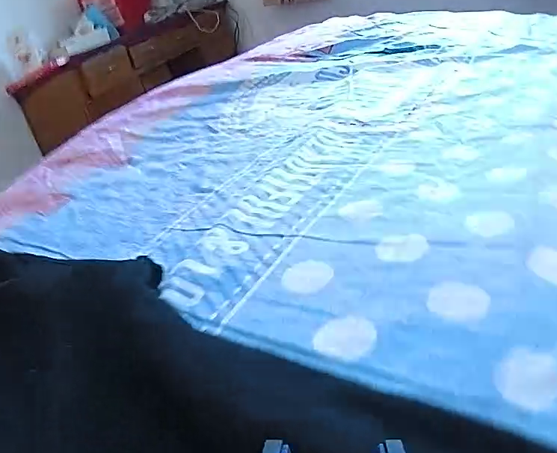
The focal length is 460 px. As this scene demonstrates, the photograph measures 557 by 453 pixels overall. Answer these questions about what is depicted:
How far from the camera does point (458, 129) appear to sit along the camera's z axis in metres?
0.396

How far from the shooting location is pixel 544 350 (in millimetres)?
167

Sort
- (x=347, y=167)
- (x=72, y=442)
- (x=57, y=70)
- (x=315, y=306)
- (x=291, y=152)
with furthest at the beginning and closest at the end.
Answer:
(x=57, y=70), (x=291, y=152), (x=347, y=167), (x=315, y=306), (x=72, y=442)

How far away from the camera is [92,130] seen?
0.730 metres

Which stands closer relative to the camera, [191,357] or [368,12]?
[191,357]

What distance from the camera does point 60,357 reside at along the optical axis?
240mm

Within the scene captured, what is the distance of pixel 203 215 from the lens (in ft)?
1.220

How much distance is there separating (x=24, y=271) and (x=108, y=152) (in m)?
0.325

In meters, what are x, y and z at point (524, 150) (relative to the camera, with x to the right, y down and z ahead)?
(0.191, -0.070, 0.329)

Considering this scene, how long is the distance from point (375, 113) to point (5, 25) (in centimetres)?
229.6

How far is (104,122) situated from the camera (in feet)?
2.442

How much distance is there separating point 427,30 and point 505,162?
0.743 meters

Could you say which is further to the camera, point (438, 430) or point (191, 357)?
point (191, 357)

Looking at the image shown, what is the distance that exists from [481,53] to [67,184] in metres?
0.632

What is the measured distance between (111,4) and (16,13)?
0.518m

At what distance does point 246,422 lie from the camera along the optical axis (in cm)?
16.0

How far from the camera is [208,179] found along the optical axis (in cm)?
43.7

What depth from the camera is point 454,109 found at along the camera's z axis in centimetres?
44.4

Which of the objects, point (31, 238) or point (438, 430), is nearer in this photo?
point (438, 430)

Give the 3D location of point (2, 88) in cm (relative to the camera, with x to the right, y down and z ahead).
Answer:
(-138.2, -77.6, 196.7)

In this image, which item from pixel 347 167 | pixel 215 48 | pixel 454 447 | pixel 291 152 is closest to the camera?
pixel 454 447

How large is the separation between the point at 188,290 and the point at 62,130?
203.4cm

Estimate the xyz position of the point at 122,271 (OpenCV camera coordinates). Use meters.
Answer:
(-0.098, 0.025, 0.278)
